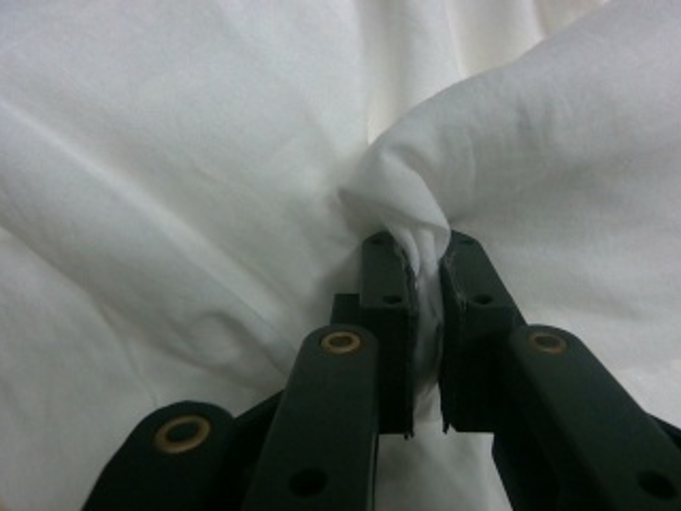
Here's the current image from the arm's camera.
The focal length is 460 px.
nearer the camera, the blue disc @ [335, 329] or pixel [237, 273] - No blue disc in view.
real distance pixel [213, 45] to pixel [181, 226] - 2.4 in.
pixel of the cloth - [424, 228]
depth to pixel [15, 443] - 4.1 in.
